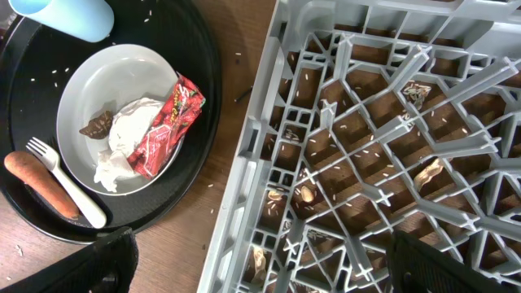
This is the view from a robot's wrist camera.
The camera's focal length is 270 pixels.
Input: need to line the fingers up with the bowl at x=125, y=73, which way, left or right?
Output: I'm going with left.
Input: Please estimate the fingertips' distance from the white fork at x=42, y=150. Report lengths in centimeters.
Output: Around 39.8 cm to the white fork at x=42, y=150.
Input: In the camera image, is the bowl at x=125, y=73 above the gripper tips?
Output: Yes.
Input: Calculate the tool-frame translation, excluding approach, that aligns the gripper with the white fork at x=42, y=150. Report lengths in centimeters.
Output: It's 29.8 cm to the left and 8.4 cm down in the gripper's frame.
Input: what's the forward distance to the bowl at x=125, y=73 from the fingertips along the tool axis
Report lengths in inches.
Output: 11.0 in or so.
